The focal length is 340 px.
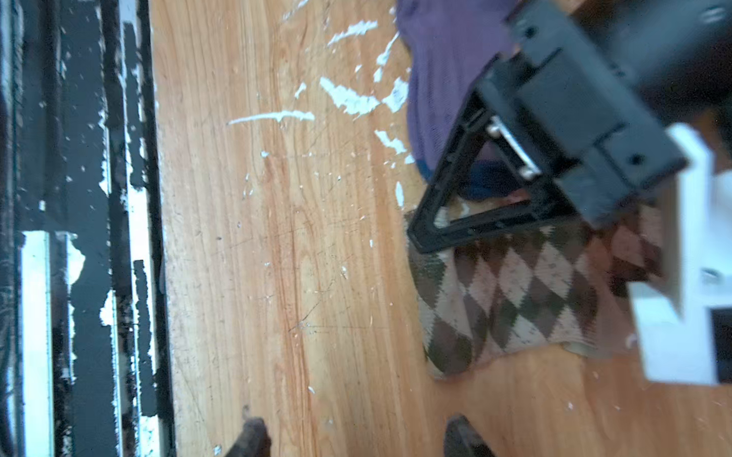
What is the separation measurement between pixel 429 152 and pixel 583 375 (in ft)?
0.558

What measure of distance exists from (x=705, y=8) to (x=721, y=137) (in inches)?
1.43

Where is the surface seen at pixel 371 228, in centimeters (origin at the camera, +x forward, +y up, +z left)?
(20.8, 0.0, -0.3)

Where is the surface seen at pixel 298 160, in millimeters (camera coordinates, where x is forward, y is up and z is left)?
(205, 38, 41)

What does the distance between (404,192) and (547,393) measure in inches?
5.92

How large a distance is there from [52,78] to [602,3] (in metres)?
0.260

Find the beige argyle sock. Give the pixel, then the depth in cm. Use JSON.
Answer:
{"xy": [504, 294], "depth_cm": 21.5}

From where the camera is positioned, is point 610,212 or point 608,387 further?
point 608,387

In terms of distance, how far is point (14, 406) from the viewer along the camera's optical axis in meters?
0.157

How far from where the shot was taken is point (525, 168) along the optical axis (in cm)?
13.7

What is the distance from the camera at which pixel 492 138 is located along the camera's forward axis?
145mm

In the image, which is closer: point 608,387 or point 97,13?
point 97,13

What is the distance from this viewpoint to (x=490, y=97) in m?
0.133

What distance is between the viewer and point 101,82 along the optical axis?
0.191 m

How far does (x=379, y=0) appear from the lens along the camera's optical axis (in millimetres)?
235

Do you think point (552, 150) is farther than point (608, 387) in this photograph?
No

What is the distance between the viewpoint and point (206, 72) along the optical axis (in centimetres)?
20.2

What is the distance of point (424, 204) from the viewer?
17.5 cm
